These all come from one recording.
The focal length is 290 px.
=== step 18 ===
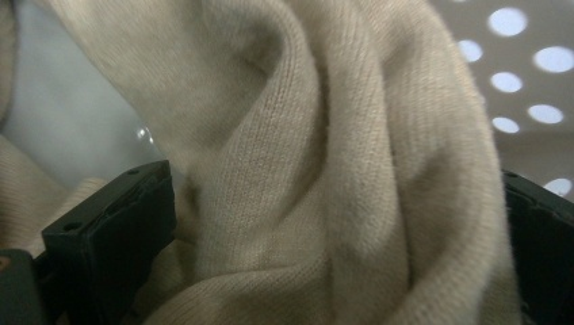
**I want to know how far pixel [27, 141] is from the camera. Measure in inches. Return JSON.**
{"value_in": 6.6}

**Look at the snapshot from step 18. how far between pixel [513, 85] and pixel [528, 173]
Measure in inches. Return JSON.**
{"value_in": 1.8}

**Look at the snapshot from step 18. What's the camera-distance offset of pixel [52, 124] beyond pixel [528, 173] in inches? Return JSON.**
{"value_in": 1.0}

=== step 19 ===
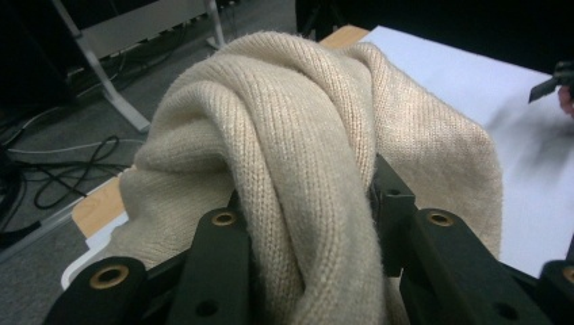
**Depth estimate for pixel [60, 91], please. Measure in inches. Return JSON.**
{"value_in": 54.4}

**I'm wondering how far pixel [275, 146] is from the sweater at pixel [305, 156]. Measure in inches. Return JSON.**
{"value_in": 0.3}

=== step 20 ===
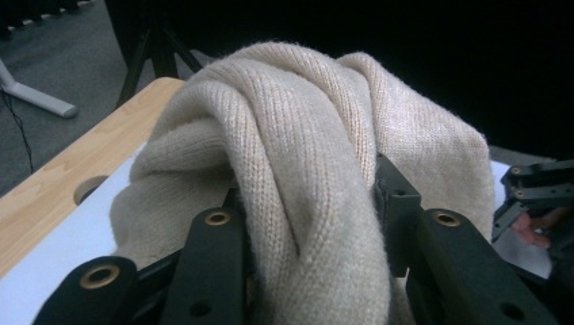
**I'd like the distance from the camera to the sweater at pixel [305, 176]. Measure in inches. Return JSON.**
{"value_in": 2.8}

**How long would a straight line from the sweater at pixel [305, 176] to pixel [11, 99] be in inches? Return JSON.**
{"value_in": 69.7}

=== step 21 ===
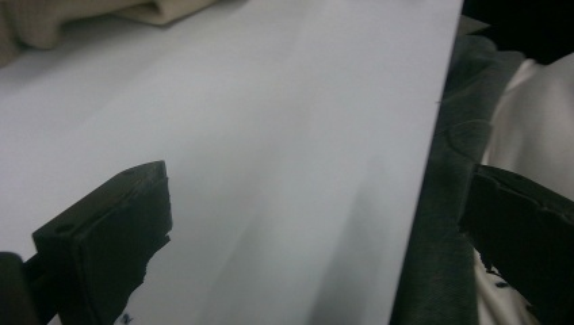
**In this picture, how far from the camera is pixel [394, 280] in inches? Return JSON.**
{"value_in": 5.4}

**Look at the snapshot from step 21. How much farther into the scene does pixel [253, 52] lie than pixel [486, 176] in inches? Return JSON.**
{"value_in": 5.0}

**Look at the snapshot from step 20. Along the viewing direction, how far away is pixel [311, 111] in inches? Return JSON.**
{"value_in": 3.1}

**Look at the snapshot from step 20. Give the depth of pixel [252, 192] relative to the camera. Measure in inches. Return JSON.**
{"value_in": 2.9}

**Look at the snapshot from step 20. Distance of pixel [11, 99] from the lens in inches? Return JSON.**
{"value_in": 51.4}

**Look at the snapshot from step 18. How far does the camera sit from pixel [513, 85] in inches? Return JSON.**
{"value_in": 5.8}

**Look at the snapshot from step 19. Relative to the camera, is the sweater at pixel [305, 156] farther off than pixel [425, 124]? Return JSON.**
{"value": false}

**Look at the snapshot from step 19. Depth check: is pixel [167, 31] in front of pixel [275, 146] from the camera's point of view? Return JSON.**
{"value": false}

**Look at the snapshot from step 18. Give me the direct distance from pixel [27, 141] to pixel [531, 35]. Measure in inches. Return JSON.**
{"value_in": 10.9}

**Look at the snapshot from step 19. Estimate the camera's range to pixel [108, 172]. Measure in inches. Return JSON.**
{"value_in": 51.7}

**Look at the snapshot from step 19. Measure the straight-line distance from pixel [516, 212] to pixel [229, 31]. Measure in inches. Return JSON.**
{"value_in": 83.6}

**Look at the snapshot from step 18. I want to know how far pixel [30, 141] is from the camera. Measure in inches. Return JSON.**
{"value_in": 6.6}

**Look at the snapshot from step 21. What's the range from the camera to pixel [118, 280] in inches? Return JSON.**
{"value_in": 2.6}

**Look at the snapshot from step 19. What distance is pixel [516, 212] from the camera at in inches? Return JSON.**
{"value_in": 16.1}

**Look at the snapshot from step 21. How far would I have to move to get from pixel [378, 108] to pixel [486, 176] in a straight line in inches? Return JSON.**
{"value_in": 4.7}

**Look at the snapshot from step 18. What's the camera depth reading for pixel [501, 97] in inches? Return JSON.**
{"value_in": 5.8}

